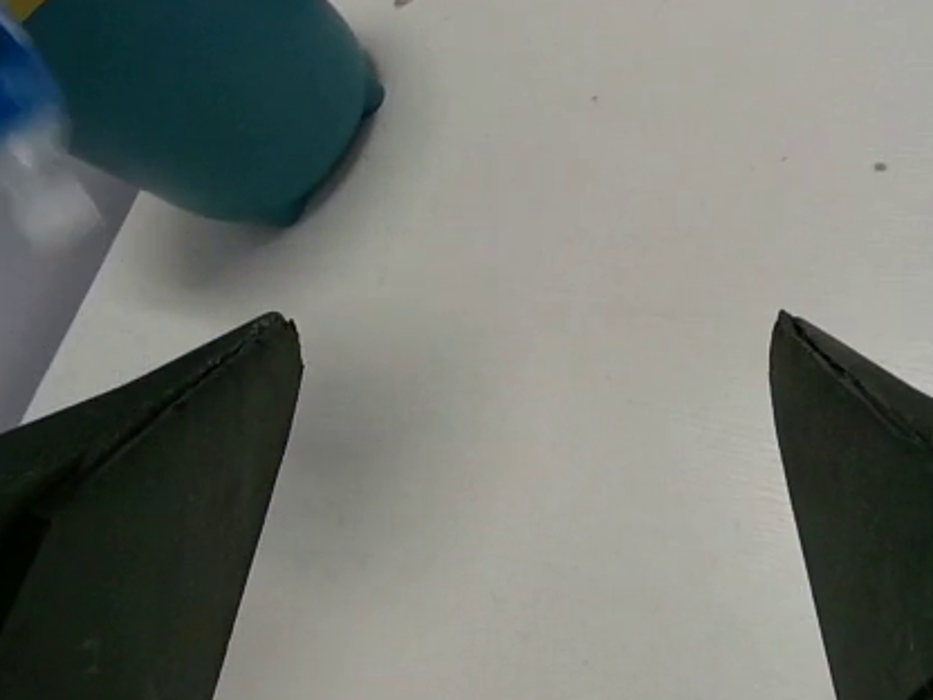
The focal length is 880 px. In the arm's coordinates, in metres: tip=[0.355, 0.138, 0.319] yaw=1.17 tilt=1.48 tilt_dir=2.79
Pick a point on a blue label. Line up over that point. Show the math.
Blue label: pixel (10, 90)
Spot straight below the gripper: (909, 625)
Error right in the picture ≈ -0.248 m
Error up in the picture ≈ 0.168 m
Picture right, in the arm's axes = (cos(yaw), sin(yaw)) = (cos(1.17), sin(1.17)) = (0.390, 0.921)
Picture up, in the arm's axes = (-sin(yaw), cos(yaw)) = (-0.921, 0.390)
Move = error right × picture right + error up × picture up = -0.248 × (0.390, 0.921) + 0.168 × (-0.921, 0.390) = (-0.251, -0.163) m
Target = tip + move = (0.355, 0.138) + (-0.251, -0.163) = (0.104, -0.025) m
Length of the move = √((-0.251)² + (-0.163)²) = 0.299 m
Lined up to begin with (within 0.02 m)? 0.299 ≥ 0.02, so no
